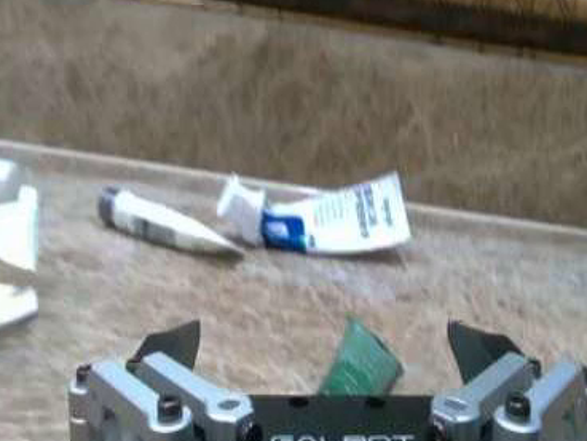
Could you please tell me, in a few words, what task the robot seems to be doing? Picking up or sorting squeezable tubes
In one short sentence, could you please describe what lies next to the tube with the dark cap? A white tube with a blue band and a white cap lies to the right of the dark-capped tube.
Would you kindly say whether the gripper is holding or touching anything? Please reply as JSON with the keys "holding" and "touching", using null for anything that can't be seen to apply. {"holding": null, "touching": null}
Which one is closer up, the white-and-blue squeezed tube located at column 326, row 218 or point column 32, row 15? Answer in JSON. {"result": "white-and-blue squeezed tube located at column 326, row 218"}
Determine the additional camera distance of point column 512, row 234 over the thin white tube located at column 165, row 224. Give it in cm. A rough figure will do. Answer in JSON. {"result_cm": 11}
